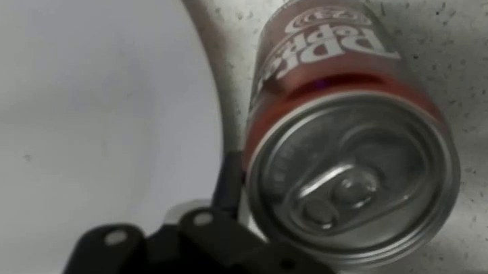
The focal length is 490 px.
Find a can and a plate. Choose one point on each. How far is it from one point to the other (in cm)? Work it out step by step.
Can: at (352, 159), depth: about 12.2 cm
Plate: at (36, 117), depth: about 22.5 cm
Gap across the image: about 13.1 cm
Depth gap = 22.5 - 12.2 = 10.3 cm
Distance = sqrt(gap across the image^2 + depth gap^2) = sqrt(13.1^2 + 10.3^2) = 16.7 cm
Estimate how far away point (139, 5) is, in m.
0.200
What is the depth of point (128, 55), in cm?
21.3
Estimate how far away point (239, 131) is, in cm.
23.4
